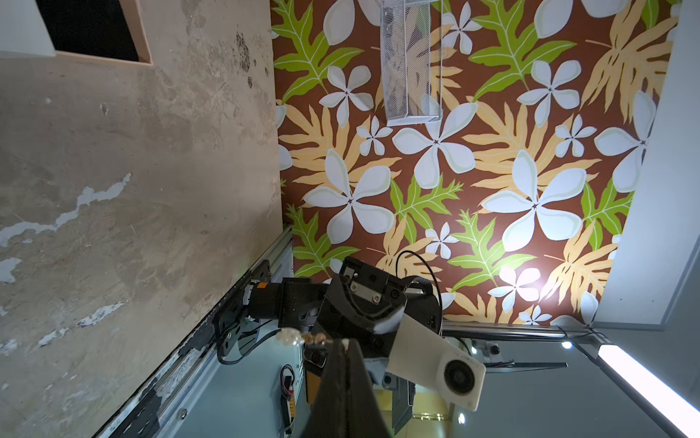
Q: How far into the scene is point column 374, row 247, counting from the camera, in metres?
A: Approximately 0.743m
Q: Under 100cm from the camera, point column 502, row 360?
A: Yes
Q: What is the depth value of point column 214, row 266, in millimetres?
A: Approximately 372mm
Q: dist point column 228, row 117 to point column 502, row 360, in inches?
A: Approximately 36.0in
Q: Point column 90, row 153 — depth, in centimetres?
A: Approximately 19.8cm
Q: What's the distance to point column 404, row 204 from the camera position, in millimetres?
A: Approximately 705mm
